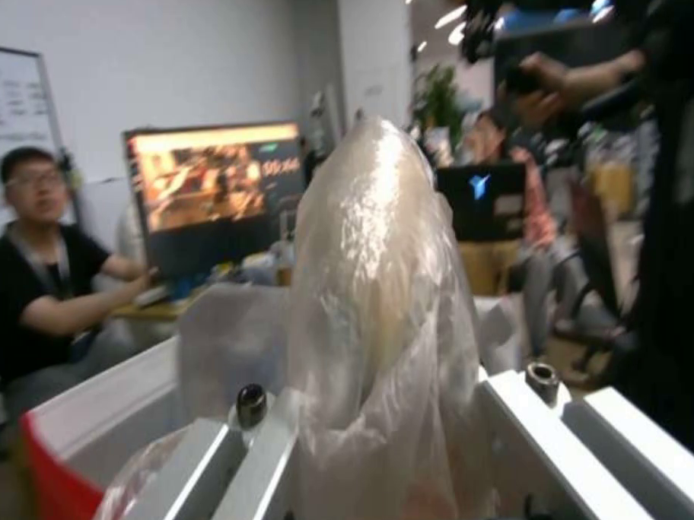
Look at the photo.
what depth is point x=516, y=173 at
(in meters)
1.462m
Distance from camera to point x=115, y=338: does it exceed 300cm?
no
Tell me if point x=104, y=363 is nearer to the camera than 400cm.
yes
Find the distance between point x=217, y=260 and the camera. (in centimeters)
126.5cm
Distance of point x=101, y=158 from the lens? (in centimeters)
259.0cm
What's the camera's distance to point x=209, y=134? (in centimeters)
125.2cm
